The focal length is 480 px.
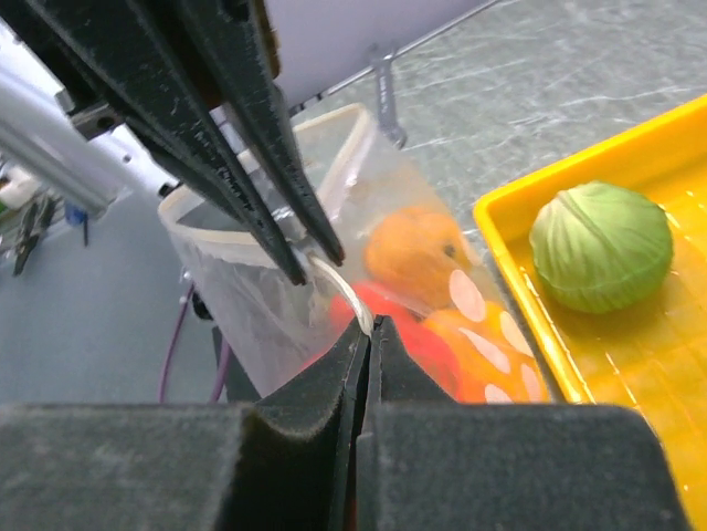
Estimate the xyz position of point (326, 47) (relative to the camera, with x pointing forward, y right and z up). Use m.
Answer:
(0.685, -0.037, 0.311)

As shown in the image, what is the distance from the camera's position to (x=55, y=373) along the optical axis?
1.962 feet

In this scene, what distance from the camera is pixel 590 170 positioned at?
0.38 meters

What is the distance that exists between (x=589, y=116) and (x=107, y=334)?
59.6 cm

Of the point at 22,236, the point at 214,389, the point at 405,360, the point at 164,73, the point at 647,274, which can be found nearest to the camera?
the point at 405,360

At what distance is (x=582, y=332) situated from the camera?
1.189 feet

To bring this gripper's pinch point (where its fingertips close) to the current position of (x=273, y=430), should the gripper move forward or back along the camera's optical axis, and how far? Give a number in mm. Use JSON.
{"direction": "back", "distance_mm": 108}

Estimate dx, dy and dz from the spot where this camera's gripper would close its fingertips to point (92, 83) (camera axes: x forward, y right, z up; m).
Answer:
(0.008, -0.089, 0.075)

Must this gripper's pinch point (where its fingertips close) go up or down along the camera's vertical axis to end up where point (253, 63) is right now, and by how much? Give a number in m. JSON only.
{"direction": "up", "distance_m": 0.073}

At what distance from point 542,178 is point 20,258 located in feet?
2.48

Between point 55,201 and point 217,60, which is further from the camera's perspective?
point 55,201

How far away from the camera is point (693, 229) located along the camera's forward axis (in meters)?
0.37

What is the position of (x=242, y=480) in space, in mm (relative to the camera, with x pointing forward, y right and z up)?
(35, -8, -15)

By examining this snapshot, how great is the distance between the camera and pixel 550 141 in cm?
47.5

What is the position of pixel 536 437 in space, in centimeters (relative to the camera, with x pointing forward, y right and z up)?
(3.1, 1.2, -1.1)

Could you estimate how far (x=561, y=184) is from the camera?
38.5cm

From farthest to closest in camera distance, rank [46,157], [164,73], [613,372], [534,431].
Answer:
[46,157] → [613,372] → [164,73] → [534,431]

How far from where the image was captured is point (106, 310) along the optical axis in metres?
0.62

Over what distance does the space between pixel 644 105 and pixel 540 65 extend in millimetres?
134

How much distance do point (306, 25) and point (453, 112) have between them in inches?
10.13

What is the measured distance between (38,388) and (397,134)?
524 millimetres

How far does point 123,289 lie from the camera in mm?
627

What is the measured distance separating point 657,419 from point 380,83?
504 millimetres

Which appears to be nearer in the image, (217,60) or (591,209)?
(217,60)

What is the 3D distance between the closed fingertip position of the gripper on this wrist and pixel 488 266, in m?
0.30

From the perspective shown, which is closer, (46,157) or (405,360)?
(405,360)

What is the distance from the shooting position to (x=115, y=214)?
2.385 feet
